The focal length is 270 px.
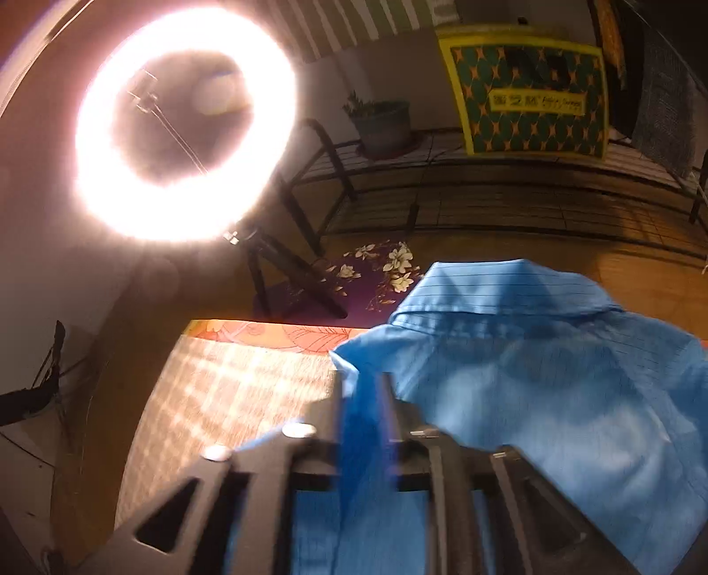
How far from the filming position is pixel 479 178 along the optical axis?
749mm

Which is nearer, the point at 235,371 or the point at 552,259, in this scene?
the point at 235,371

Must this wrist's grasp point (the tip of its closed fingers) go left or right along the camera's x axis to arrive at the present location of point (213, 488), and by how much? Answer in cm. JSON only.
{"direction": "left", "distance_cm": 3.6}

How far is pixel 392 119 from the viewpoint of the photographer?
54.5 cm

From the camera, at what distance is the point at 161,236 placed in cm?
25.1

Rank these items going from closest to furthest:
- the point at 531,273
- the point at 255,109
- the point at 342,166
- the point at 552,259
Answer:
1. the point at 531,273
2. the point at 255,109
3. the point at 552,259
4. the point at 342,166

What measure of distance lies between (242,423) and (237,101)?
12.62 inches

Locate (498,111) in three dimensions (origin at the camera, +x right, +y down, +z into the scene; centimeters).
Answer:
(27.8, -38.0, 37.3)

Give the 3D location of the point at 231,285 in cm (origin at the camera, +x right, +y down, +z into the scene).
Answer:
(-48.8, -8.4, 100.1)

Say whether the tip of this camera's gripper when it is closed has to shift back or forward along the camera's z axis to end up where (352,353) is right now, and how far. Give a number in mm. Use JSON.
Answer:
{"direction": "forward", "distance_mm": 44}

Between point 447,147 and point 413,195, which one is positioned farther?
point 413,195

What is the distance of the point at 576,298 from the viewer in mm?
119

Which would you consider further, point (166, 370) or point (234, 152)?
point (166, 370)

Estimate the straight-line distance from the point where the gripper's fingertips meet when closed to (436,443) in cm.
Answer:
6.3

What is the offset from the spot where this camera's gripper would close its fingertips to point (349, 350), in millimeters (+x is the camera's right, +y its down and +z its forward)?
(-4, -9, 45)

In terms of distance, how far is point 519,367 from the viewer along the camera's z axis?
5.21 inches

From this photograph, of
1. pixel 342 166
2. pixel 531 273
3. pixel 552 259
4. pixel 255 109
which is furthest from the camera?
pixel 342 166

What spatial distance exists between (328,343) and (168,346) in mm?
1056

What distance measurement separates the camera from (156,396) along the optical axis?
32.1cm

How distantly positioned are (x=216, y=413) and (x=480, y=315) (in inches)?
10.58

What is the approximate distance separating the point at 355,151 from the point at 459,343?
0.708m

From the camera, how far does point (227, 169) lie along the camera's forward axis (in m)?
0.243

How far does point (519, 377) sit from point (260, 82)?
1.072ft

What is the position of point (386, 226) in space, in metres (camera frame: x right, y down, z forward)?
(0.093, -0.241, 0.783)

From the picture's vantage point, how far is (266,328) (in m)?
0.295

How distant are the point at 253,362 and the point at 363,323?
19.1cm

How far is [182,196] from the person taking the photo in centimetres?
23.9
